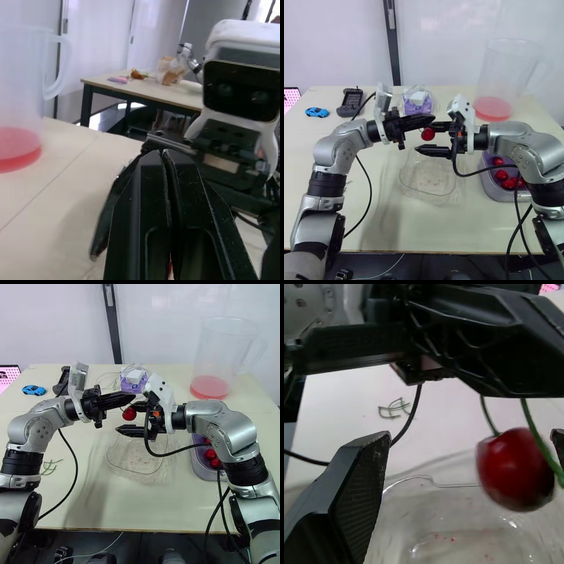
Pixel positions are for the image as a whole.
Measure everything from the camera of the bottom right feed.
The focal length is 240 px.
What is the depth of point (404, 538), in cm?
24.2
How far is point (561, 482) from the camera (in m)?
0.069
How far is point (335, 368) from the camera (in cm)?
9.5
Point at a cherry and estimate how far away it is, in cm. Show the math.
Pixel: (514, 468)
Edge pixels: (494, 438), (533, 507)
Size in the image = sqrt((533 - 494)**2 + (507 - 438)**2) = 79 px
Actual size ~ 2.5 cm
Depth = focal length * actual size / size in the image = 240 * 2.5 / 79 = 7.6 cm
